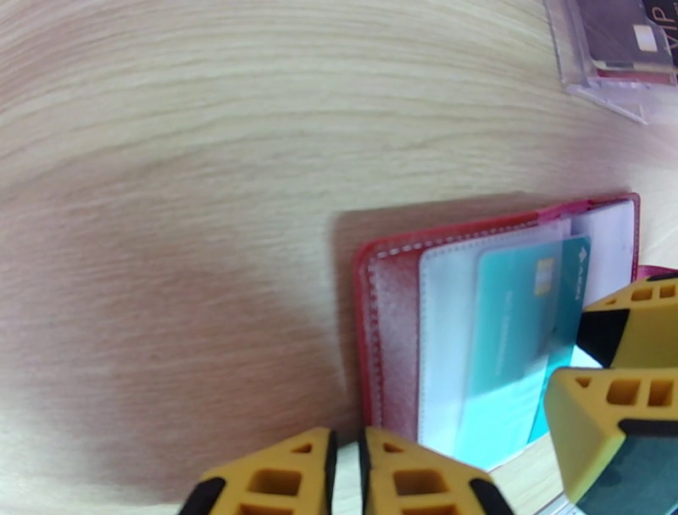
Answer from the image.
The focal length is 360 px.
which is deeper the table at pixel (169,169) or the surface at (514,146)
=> the surface at (514,146)
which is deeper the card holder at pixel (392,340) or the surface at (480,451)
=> the surface at (480,451)
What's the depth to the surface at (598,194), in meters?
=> 0.114 meters
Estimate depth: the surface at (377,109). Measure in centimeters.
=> 7.6 centimeters
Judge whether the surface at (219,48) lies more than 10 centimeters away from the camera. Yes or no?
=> no
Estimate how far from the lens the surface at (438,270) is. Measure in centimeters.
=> 8.2 centimeters
